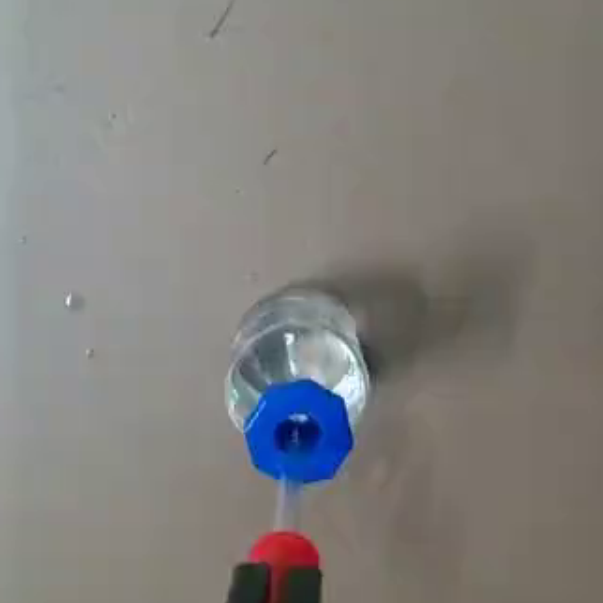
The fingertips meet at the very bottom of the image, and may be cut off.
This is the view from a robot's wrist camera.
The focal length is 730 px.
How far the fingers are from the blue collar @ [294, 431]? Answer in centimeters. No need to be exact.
10 cm.
